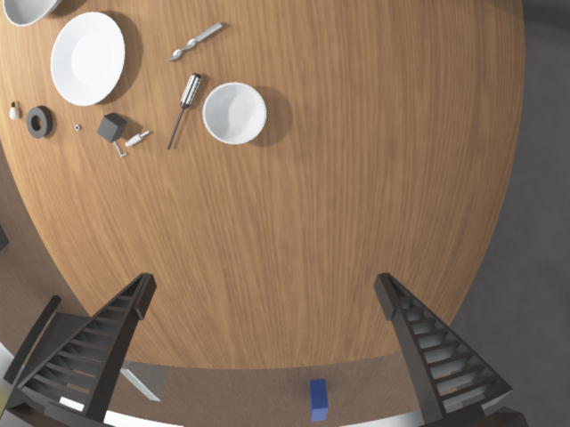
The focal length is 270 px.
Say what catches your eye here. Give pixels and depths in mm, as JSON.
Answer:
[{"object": "cube", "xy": [111, 127], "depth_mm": 334}, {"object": "plate", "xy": [87, 59], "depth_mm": 296}, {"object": "screwdriver", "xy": [187, 99], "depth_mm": 343}, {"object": "plug", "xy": [135, 139], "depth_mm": 369}, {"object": "bulb", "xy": [14, 111], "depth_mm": 300}, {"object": "bowl", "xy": [234, 113], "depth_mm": 369}]

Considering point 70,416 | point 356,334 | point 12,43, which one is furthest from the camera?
point 356,334

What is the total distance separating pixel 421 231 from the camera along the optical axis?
1.638ft

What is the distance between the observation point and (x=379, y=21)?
30.8 centimetres

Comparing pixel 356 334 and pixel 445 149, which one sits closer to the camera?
pixel 445 149

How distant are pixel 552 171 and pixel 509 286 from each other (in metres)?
0.273

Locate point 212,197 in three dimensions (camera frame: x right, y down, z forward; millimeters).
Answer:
(-121, -28, 440)

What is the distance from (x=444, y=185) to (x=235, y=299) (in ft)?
1.614

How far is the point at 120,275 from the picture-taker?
20.75 inches

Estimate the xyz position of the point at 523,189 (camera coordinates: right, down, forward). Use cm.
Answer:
(49.5, -4.8, 40.6)

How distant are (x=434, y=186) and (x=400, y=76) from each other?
20.9 centimetres

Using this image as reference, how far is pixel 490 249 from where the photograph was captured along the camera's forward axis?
52.8cm

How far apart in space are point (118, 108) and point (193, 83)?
0.139 meters

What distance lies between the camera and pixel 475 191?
45.8 cm

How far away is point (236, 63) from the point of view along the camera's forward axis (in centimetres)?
33.5

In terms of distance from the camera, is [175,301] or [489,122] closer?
[489,122]

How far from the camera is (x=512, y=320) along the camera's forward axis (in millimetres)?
425

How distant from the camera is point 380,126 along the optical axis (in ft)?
1.285
